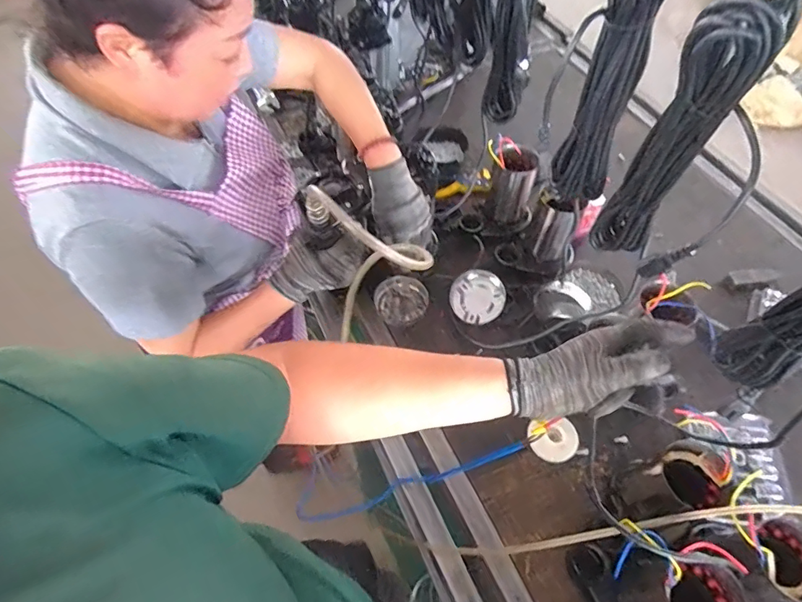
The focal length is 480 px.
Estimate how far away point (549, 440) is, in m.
0.790
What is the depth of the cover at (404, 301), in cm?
95.3
